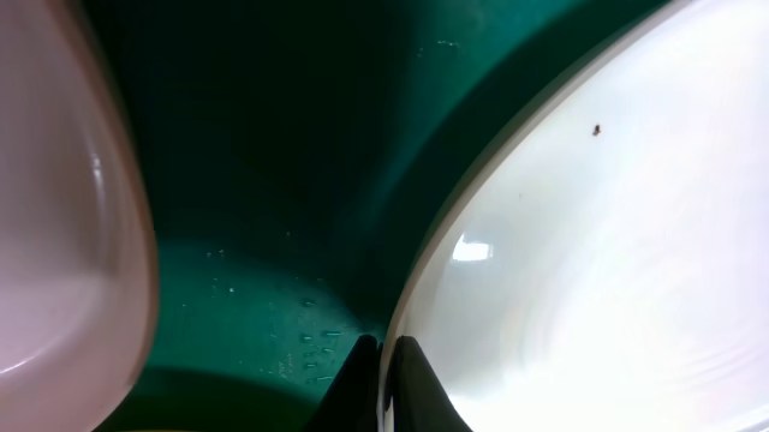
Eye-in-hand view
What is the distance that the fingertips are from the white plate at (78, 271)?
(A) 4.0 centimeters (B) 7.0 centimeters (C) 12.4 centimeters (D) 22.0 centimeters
(B) 7.0 centimeters
